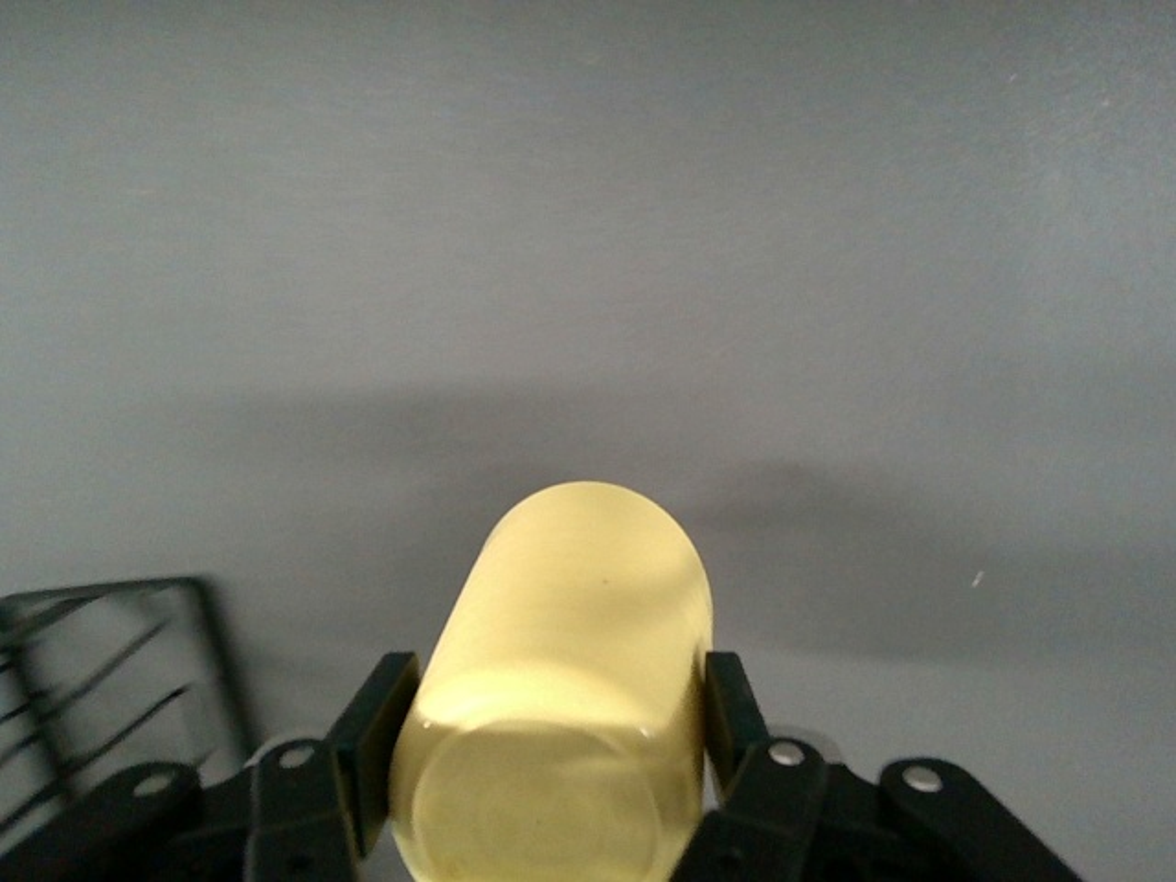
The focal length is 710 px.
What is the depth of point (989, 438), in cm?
27.0
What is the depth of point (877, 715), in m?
0.308
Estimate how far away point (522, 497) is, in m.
0.311
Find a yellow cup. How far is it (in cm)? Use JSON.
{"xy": [548, 754], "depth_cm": 12.2}
